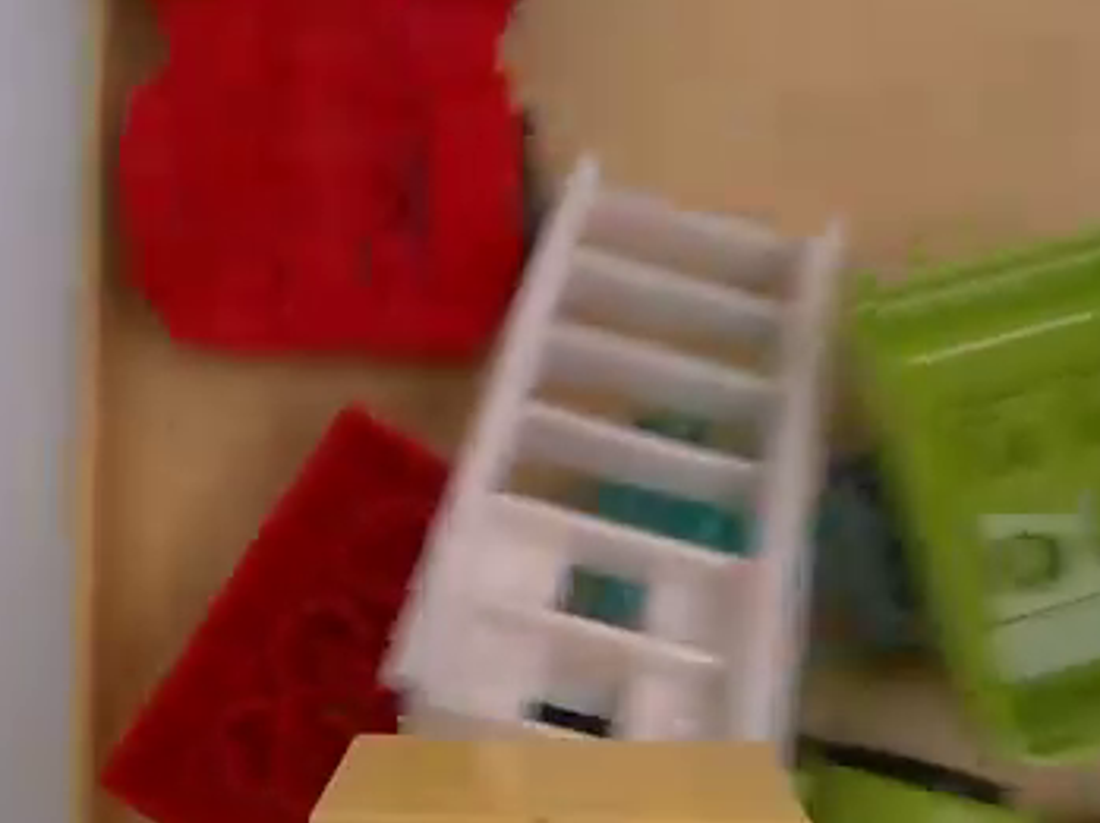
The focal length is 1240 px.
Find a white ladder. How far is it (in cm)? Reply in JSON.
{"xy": [654, 304], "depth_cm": 17.1}
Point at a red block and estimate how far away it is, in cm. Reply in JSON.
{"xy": [231, 752], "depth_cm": 17.2}
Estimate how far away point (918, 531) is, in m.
0.163
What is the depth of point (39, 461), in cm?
20.1
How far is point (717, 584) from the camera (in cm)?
14.7
